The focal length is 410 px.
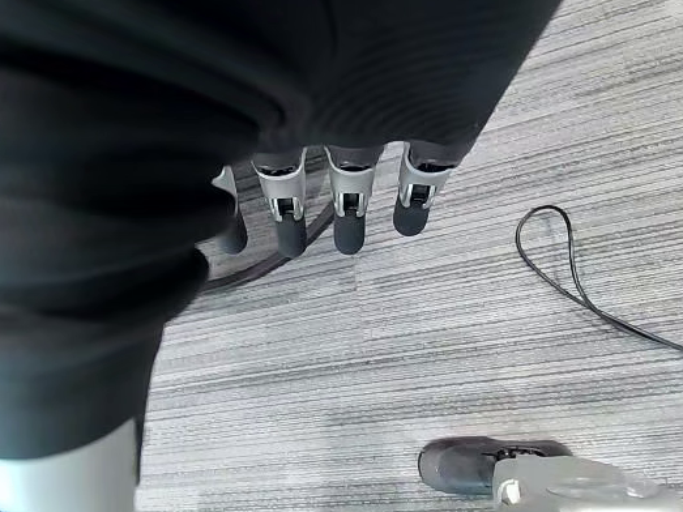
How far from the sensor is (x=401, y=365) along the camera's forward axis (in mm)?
614

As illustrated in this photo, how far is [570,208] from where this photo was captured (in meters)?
0.584

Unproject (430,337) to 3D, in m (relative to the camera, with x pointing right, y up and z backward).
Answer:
(0.128, -0.119, -0.605)

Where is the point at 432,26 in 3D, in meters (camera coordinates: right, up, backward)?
(0.015, 0.037, -0.067)

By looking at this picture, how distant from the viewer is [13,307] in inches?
1.80

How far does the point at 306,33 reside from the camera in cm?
6.0

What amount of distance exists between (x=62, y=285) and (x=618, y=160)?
26.88 inches

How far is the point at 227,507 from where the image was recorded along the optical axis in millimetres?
666

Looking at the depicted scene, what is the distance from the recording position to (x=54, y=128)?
44mm

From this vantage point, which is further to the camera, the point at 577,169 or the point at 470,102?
the point at 577,169

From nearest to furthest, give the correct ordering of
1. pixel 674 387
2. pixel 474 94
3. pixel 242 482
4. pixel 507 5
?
pixel 507 5
pixel 474 94
pixel 674 387
pixel 242 482

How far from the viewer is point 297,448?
25.35 inches

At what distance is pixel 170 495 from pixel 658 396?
0.748 metres

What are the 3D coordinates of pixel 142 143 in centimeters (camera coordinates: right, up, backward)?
(-2.6, 1.5, -5.2)

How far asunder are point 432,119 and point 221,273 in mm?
676

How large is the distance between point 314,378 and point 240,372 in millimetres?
133

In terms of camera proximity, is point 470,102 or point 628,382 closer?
point 470,102

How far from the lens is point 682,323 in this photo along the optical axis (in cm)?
53.1

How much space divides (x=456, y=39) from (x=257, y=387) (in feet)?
2.218

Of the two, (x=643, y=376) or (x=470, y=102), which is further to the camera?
(x=643, y=376)

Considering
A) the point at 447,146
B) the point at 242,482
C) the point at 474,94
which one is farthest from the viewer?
the point at 242,482

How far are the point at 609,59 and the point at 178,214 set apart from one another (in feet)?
2.394

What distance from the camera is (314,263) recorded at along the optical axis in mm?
674
